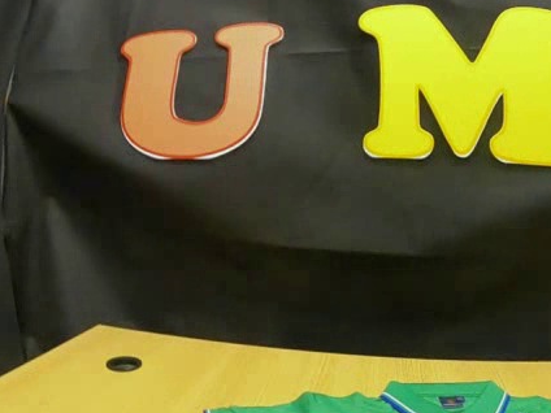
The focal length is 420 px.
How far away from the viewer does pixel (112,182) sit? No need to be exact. Around 0.69 m
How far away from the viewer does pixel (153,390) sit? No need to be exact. Around 0.43 m
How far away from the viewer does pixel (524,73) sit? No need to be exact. Around 0.56 m
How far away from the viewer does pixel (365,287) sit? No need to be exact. Around 0.61 m
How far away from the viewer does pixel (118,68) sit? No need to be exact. Around 0.70 m
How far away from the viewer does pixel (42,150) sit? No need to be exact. Around 0.71 m
